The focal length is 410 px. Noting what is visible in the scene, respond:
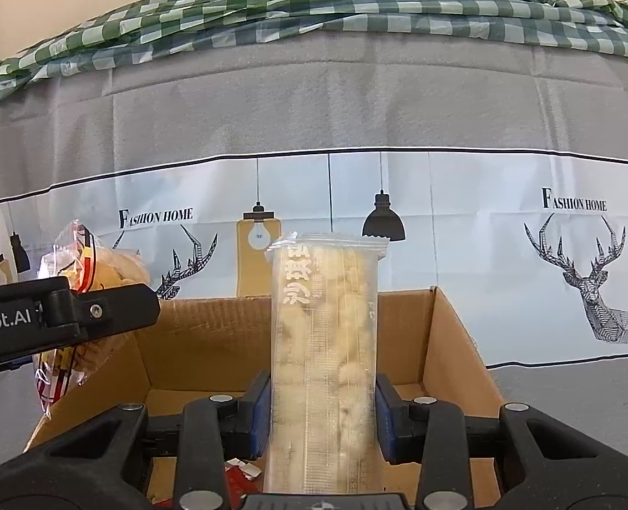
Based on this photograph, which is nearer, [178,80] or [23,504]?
[23,504]

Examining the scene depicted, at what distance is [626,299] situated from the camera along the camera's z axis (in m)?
0.476

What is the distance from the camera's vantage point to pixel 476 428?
0.086 m

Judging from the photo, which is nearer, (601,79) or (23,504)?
(23,504)

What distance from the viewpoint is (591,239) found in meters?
0.518

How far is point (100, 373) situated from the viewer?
0.947ft

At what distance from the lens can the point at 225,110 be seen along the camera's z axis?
552 millimetres

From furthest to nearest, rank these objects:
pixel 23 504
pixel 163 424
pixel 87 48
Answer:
pixel 87 48
pixel 163 424
pixel 23 504

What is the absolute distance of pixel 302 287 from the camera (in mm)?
131

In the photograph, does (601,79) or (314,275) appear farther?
(601,79)

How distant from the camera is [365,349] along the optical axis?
12.4 centimetres

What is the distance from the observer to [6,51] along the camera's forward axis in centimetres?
64.4

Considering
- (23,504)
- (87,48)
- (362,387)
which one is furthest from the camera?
(87,48)

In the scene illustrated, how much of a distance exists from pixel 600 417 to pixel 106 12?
996mm

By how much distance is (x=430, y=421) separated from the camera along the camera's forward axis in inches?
3.30

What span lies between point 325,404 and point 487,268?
0.470 meters

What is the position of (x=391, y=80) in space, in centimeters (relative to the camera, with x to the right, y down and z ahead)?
(10.7, -24.5, 53.7)

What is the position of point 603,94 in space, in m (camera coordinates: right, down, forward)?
(0.470, -0.274, 0.522)

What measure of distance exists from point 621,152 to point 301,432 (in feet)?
2.248

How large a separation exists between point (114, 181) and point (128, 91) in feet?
0.454

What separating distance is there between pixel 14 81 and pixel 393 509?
0.753 metres

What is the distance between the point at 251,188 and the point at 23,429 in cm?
42.6

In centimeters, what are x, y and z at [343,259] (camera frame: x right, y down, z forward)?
(0.9, 0.2, 13.3)
